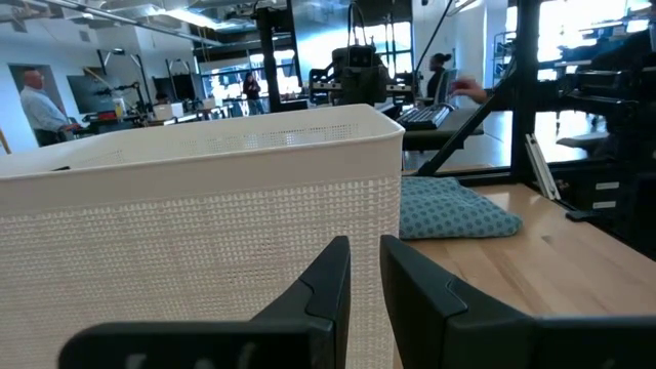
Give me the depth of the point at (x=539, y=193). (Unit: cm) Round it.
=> Roughly 66 cm.
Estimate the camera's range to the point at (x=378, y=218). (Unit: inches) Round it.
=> Roughly 8 in.
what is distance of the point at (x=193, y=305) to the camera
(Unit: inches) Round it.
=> Roughly 9 in.
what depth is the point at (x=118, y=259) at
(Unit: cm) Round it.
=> Roughly 21 cm.
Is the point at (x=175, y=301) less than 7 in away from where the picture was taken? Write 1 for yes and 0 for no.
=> 0
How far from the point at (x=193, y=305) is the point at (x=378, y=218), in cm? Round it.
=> Roughly 14 cm.
